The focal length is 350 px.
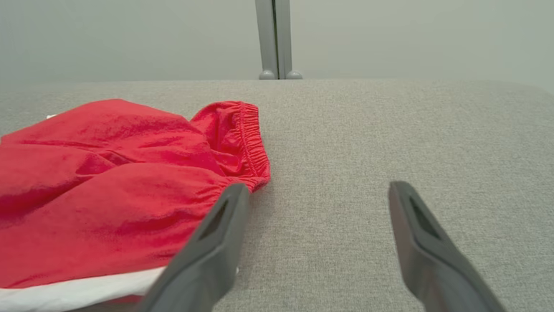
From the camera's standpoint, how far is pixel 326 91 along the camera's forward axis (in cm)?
47.8

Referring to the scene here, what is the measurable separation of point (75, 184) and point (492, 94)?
494mm

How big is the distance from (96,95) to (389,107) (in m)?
0.39

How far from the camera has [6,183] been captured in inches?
10.51

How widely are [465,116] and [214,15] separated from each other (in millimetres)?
607

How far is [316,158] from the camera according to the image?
34.3 centimetres

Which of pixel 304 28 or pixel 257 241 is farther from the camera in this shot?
pixel 304 28

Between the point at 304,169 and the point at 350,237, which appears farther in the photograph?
the point at 304,169

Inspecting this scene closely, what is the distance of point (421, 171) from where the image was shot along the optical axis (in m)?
0.32

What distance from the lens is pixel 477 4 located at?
2.361 feet

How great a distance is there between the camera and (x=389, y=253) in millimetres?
255

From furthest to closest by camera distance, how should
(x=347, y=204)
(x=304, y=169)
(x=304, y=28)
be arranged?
(x=304, y=28), (x=304, y=169), (x=347, y=204)

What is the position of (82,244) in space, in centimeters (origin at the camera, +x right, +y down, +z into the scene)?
(-13.3, 6.1, 25.1)

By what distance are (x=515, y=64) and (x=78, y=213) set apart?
0.90m

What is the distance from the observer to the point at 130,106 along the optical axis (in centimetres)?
33.2

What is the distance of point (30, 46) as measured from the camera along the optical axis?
89.6cm

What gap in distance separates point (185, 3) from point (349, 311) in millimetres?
766

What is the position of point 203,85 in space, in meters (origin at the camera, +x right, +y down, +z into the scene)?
(-0.103, -0.099, 0.514)

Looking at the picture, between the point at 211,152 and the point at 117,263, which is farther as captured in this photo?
the point at 211,152

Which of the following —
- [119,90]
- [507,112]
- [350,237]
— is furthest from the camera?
[119,90]

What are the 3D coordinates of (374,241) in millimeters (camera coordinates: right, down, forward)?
(75, 65, 264)

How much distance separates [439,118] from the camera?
400mm

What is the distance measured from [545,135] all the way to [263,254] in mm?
340
